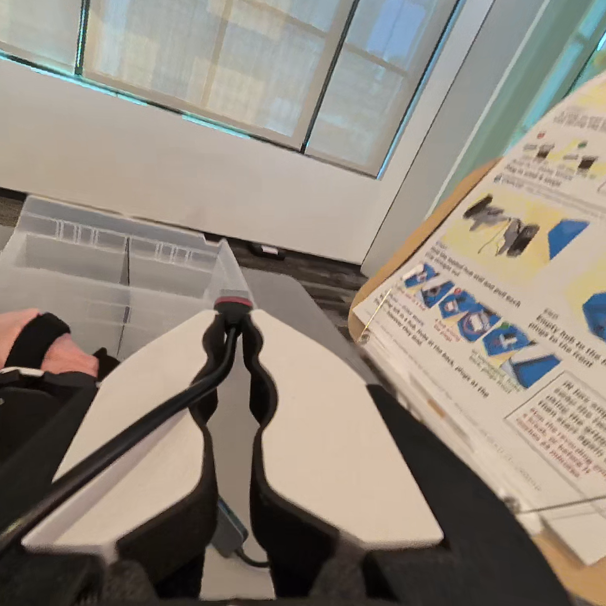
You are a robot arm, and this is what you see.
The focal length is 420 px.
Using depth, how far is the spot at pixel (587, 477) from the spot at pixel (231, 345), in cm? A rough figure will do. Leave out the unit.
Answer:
28
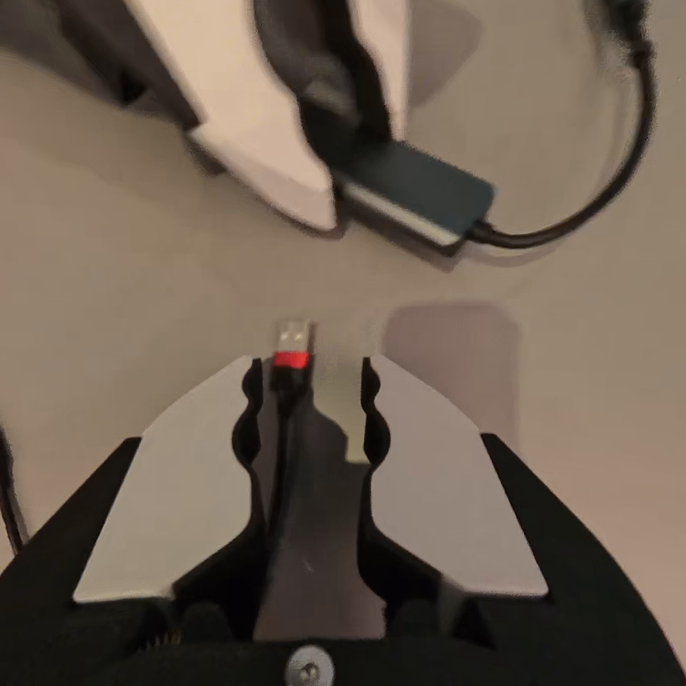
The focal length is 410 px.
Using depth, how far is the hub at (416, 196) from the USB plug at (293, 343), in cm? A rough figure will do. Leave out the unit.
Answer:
6
